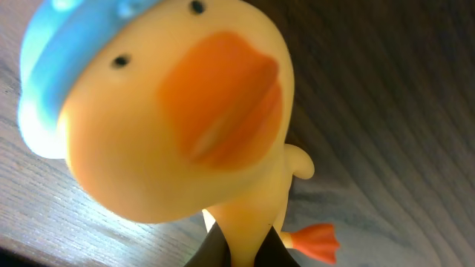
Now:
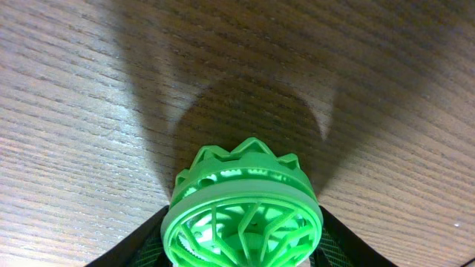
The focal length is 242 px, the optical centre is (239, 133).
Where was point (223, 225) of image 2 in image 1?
out of view
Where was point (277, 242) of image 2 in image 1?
out of view
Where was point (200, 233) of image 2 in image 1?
out of view
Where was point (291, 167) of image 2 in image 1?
out of view
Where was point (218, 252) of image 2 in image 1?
out of view
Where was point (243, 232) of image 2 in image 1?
out of view
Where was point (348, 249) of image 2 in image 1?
on the gripper
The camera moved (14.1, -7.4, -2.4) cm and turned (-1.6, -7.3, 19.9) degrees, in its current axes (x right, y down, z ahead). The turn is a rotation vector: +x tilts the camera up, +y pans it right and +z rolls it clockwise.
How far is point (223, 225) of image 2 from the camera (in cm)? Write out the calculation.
In image 1: out of view, so can't triangulate
Depth by eye: about 7.5 cm
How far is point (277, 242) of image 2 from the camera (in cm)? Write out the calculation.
In image 1: out of view, so can't triangulate
Depth by eye: about 7.9 cm
